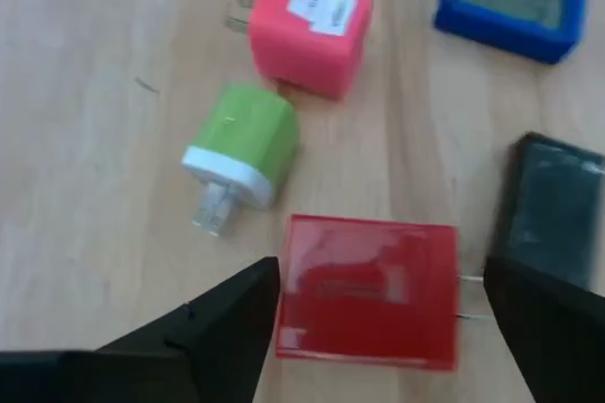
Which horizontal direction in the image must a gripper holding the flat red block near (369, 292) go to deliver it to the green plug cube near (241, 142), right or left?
left

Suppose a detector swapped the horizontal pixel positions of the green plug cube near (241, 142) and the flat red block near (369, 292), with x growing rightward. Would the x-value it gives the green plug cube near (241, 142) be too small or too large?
too large

